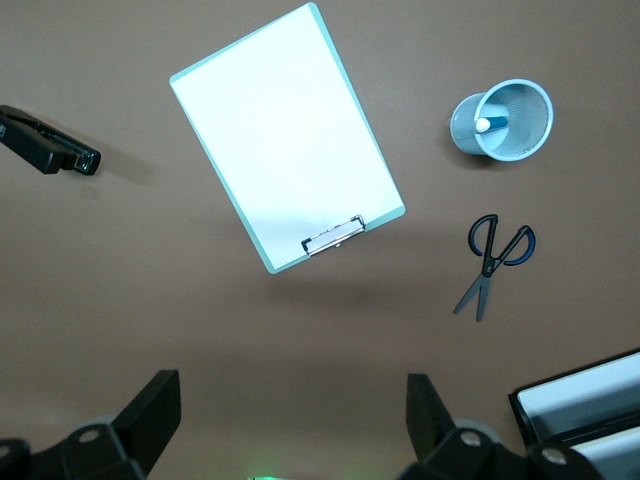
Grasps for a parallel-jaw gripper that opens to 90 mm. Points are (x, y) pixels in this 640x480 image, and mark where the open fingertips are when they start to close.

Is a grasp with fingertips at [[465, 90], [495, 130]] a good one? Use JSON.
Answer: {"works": true}

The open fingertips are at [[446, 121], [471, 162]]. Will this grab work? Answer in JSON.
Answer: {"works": false, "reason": "misses"}

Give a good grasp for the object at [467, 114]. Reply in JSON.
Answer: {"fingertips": [[501, 120], [506, 168]]}

